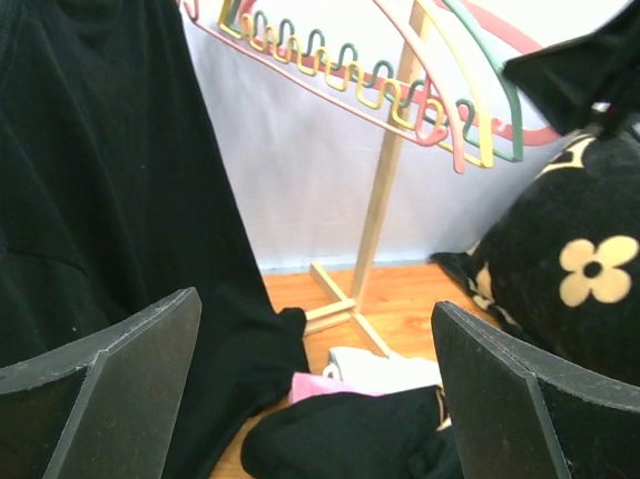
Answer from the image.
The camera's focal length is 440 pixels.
What distance separates pixel (419,225) from pixel (261,68), in cm? Answer: approx. 43.7 centimetres
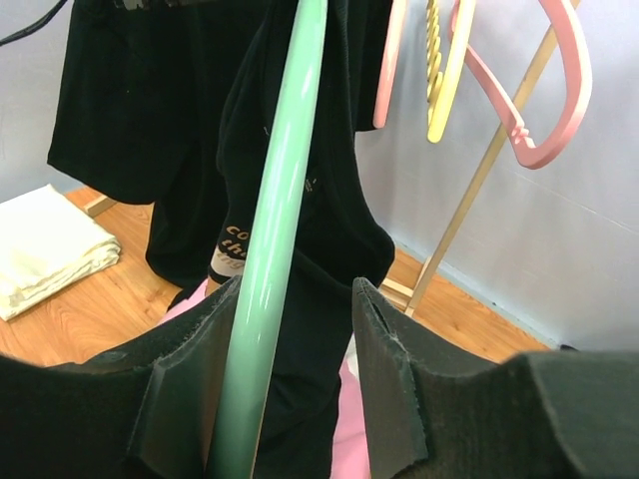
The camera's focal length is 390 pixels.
What distance separates pixel (297,184) from pixel (608,321), in cm? Answer: approx. 71.9 centimetres
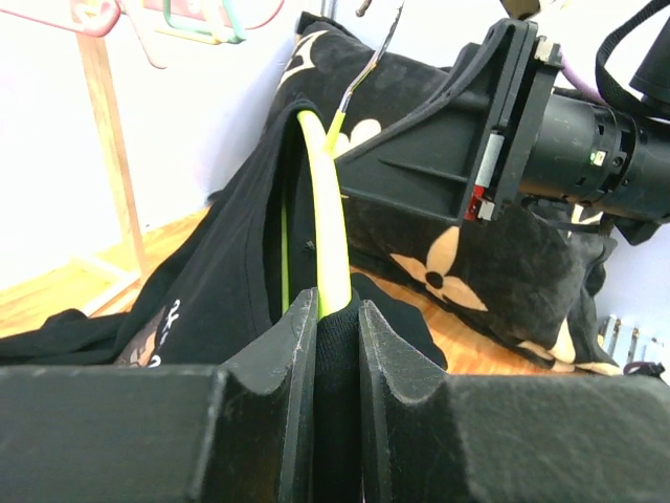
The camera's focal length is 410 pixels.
What distance separates pixel (476,158) from pixel (582,416), in cm? Answer: approx. 19.1 centimetres
